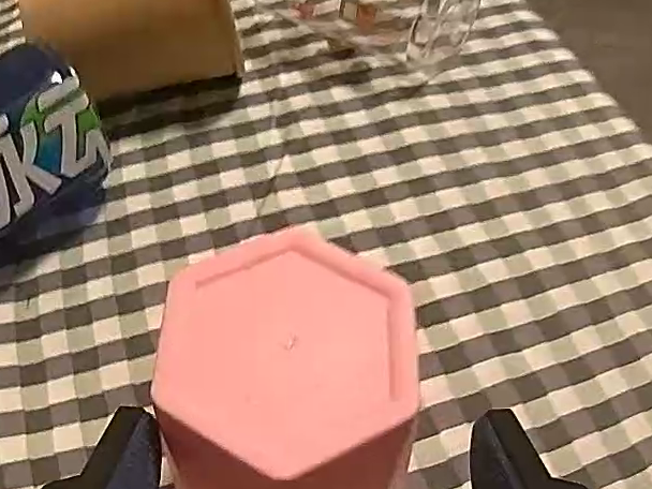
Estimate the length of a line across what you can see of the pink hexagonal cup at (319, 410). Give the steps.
Physical size: about 4.6 cm
Edges: (152, 402), (417, 415)
Size in the image = sqrt((417 - 152)^2 + (415 - 402)^2) = 265 px
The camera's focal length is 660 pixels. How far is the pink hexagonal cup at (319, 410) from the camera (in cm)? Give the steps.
Depth = focal length * physical size / size in the image = 660 * 4.6 / 265 = 11.5 cm
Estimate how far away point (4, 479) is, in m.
0.194
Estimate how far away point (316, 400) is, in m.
0.112
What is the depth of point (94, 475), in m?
0.092
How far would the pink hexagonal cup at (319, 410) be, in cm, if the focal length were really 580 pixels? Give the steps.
Depth = focal length * physical size / size in the image = 580 * 4.6 / 265 = 10.1 cm
